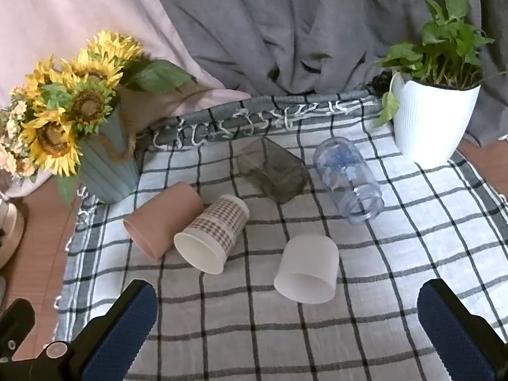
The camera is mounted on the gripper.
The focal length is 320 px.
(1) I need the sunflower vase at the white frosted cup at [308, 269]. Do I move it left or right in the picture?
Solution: right
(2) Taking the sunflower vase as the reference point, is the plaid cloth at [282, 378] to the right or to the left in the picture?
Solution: right
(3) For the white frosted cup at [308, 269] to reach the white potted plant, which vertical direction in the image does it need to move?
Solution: up
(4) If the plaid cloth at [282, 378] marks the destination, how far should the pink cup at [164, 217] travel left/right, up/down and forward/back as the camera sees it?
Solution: right: 16.1 cm, down: 16.6 cm, back: 10.5 cm
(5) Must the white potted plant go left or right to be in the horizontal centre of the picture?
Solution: left
